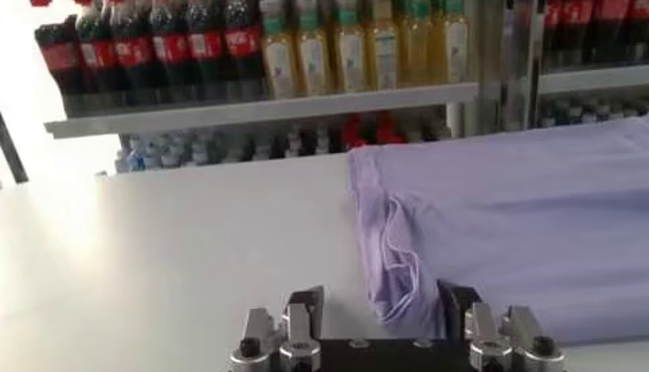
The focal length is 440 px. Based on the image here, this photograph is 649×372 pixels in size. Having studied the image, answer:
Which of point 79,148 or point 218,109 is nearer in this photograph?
point 218,109

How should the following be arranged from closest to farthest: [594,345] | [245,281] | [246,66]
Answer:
[594,345]
[245,281]
[246,66]

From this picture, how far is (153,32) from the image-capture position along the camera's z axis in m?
0.892

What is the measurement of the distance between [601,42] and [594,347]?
0.904 metres

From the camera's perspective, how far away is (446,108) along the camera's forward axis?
1155 millimetres

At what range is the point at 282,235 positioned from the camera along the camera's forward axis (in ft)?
1.030

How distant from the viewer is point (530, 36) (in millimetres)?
788

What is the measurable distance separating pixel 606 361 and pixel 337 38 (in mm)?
793

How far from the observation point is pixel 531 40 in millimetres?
792

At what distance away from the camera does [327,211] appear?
33.7cm

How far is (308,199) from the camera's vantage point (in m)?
0.357

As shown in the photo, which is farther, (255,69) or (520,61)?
(255,69)

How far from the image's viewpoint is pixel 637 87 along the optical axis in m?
1.162

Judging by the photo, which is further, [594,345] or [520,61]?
[520,61]

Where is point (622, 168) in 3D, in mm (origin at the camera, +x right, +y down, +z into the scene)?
(242, -14, 337)

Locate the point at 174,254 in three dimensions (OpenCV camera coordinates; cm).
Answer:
(-10.1, 4.6, 30.7)

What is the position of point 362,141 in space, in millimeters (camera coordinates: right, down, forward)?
(87, -100, 1002)

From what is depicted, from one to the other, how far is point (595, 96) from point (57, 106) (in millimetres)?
1311

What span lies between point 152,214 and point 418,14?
72.1 cm

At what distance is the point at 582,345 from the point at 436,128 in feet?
3.036

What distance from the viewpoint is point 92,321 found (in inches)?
10.06

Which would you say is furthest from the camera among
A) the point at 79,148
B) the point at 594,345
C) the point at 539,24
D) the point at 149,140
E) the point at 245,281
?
the point at 79,148

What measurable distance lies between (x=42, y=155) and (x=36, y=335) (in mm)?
1514
